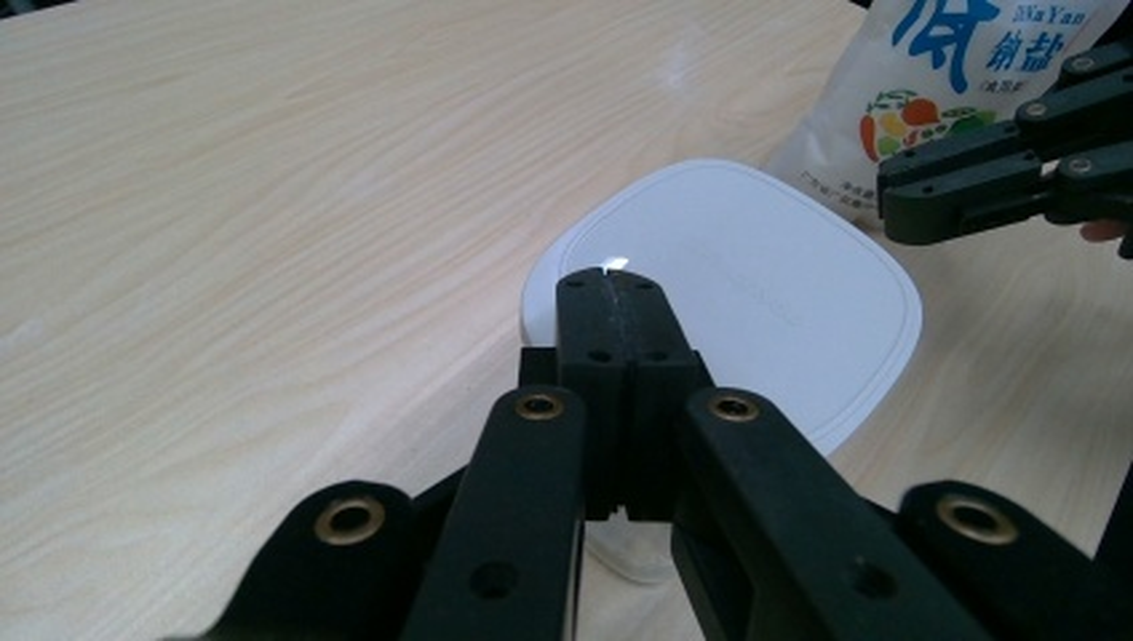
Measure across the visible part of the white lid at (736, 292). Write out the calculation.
True size ≈ 7.2 cm
Endpoints: (569, 230), (910, 357)
Size in the image = √((910 − 569)² + (357 − 230)²) = 364 px
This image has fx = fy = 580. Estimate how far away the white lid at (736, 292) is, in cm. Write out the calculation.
Distance from the camera = focal length × true size ÷ size in the image = 580 × 7.2 ÷ 364 = 11.5 cm
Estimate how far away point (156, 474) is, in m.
0.206
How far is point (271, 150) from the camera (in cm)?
30.7
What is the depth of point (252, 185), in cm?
29.1
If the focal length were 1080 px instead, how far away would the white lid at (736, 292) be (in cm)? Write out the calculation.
Distance from the camera = focal length × true size ÷ size in the image = 1080 × 7.2 ÷ 364 = 21.4 cm
